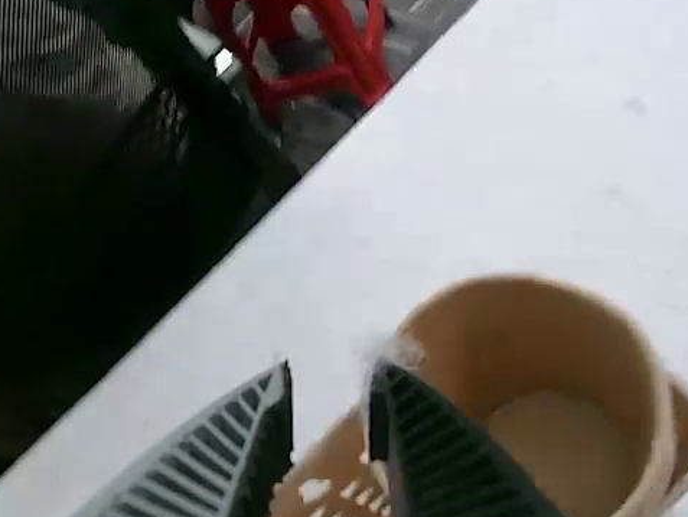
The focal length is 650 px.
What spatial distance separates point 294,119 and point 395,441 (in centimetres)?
152.7

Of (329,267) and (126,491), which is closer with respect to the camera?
(126,491)

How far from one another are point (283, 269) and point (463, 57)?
0.199 m

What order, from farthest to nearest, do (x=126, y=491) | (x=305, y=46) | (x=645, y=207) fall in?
(x=305, y=46), (x=645, y=207), (x=126, y=491)

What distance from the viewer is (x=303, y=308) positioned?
427 mm

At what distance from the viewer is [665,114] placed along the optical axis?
0.387 meters

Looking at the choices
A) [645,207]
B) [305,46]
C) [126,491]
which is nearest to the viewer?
[126,491]

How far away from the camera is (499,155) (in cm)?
42.1

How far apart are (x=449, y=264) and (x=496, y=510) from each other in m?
0.313

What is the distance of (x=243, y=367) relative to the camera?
1.397ft

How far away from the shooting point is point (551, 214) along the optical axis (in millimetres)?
388

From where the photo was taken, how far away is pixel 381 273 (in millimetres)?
415

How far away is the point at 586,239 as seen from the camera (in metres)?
0.372

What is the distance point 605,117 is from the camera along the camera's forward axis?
0.402m

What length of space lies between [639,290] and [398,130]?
19.6 cm

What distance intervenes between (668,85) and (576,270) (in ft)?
0.427

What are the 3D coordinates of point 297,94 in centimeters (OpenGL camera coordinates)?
(-10.5, 37.1, -147.4)

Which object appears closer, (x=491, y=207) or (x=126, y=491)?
(x=126, y=491)

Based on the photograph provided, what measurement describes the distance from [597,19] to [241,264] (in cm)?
29.3

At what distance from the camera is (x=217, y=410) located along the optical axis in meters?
0.114

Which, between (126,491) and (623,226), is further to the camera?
(623,226)

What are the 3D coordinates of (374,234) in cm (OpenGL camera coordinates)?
(2.0, 1.6, -43.1)

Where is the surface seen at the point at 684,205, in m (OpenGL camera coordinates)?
(0.184, 0.028, -0.358)
